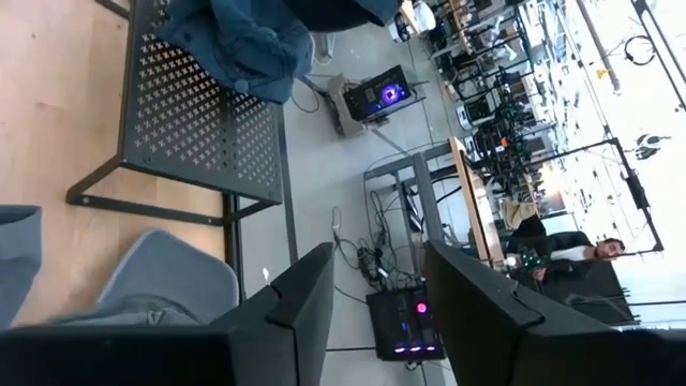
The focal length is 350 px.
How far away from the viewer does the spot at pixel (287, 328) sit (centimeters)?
It's about 5.7 cm away.

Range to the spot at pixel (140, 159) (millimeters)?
334 mm, roughly.

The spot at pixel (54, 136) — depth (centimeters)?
It's roughly 39.3 cm from the lens.

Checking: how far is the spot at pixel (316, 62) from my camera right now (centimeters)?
Close to 285.4 cm.

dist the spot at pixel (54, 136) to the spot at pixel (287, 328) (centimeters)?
Around 47.6 cm.

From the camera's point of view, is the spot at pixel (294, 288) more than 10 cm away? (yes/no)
No

